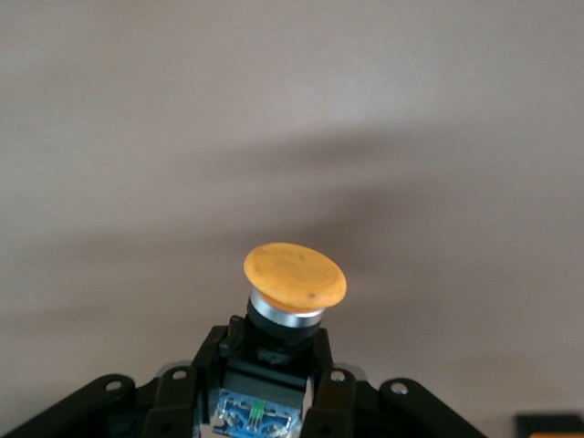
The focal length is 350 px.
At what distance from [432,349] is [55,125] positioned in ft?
1.577

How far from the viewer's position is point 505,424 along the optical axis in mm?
406

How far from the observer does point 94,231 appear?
0.406 meters

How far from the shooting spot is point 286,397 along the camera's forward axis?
0.436 ft

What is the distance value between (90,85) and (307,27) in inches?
8.97

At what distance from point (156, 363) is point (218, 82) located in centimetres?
34.8

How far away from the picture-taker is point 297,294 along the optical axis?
118 millimetres

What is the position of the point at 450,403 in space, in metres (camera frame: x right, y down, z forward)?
(0.182, 0.214, 0.408)

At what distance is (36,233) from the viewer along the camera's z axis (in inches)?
16.39

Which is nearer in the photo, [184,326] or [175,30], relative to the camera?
[175,30]

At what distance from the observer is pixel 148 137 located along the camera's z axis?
368 millimetres

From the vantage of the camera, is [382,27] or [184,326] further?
[184,326]

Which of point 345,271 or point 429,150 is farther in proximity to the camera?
point 345,271

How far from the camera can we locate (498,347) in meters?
0.382

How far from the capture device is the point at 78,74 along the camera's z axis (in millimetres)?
359

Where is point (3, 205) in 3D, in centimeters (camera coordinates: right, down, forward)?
(-34.3, -1.7, 41.2)

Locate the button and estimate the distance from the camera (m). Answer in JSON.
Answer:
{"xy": [294, 278], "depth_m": 0.124}

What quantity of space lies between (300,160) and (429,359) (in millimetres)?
265
